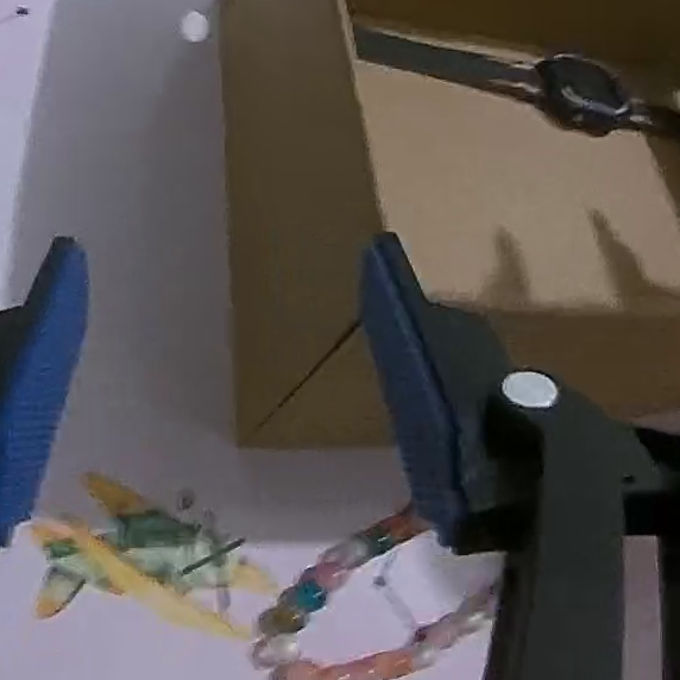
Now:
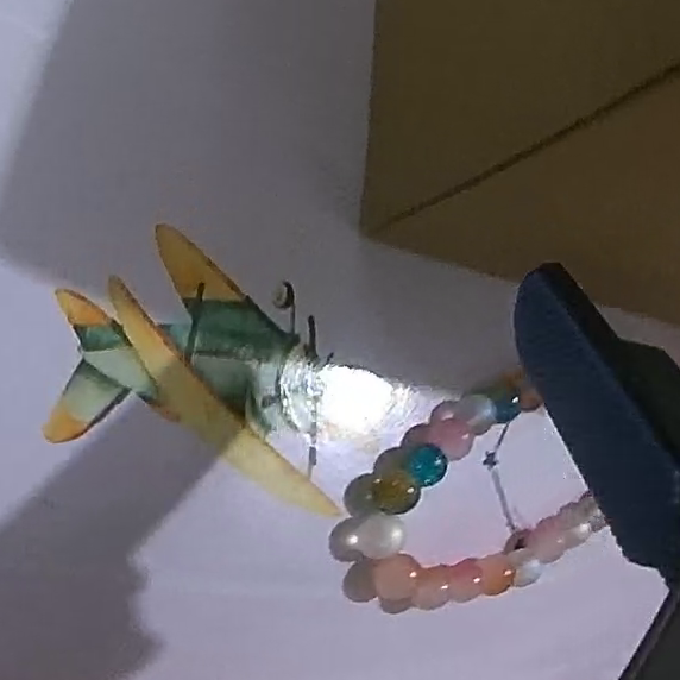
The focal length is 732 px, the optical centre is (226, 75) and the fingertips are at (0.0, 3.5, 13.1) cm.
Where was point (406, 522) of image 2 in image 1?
[300, 638]
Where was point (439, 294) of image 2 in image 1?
[305, 475]
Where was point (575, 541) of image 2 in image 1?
[468, 630]
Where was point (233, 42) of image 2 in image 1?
[120, 331]
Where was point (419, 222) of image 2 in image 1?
[275, 424]
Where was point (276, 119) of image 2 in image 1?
[161, 379]
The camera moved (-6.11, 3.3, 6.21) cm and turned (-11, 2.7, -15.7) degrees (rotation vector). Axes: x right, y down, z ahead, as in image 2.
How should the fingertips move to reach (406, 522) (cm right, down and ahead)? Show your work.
Same point in image 1: (300, 638)
Lens distortion: too large to triangulate
Estimated depth ≈ 12.8 cm
Right of the camera ≈ 3.7 cm
Down from the camera ≈ 9.3 cm
Offset = (right, down, depth) - fingertips = (3.7, 9.3, 12.8) - (0.0, 3.5, 13.1) = (3.7, 5.8, -0.3) cm
Between the fingers? no
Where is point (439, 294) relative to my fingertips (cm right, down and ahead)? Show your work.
Same point in image 1: (305, 475)
Lens distortion: significant, but it mostly cancels in the depth
Without the rotation = (305, 475) rotated by (11, -2.7, 15.7) degrees = (182, 310)
Parallax in x = 182 - 439 = -257 px
Pixels from centre = 182 - 226 = -44 px
Depth = (focal length · move right - pixels from centre · move ahead) / parallax = (732 · (-6.11) - (-44) · 6.21) / (-257) = (-4472.52 - (-273.24)) / (-257) = -4199.28 / (-257) = 16.3 cm
Right of the camera ≈ 5.1 cm
Down from the camera ≈ 5.2 cm
Offset = (right, down, depth) - fingertips = (5.1, 5.2, 16.3) - (0.0, 3.5, 13.1) = (5.1, 1.7, 3.2) cm
Between the fingers? no
